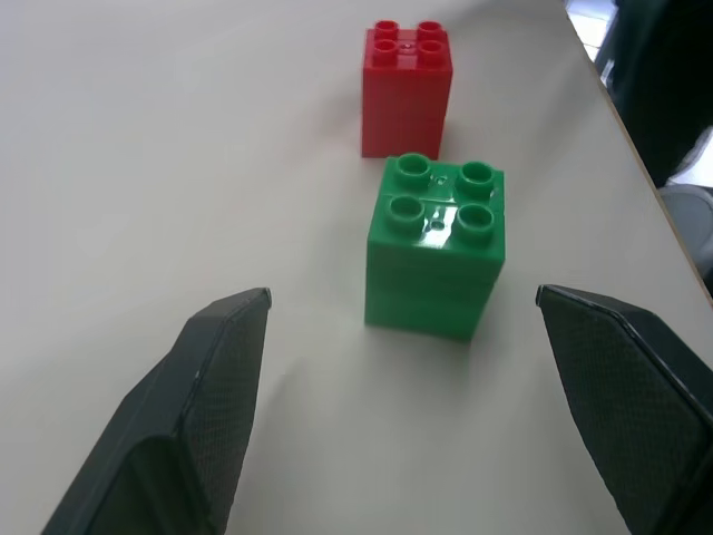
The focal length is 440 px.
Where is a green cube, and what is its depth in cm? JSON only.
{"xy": [437, 233], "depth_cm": 10.3}
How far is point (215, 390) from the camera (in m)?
0.066
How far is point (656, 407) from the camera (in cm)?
6.4
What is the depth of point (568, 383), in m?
0.089
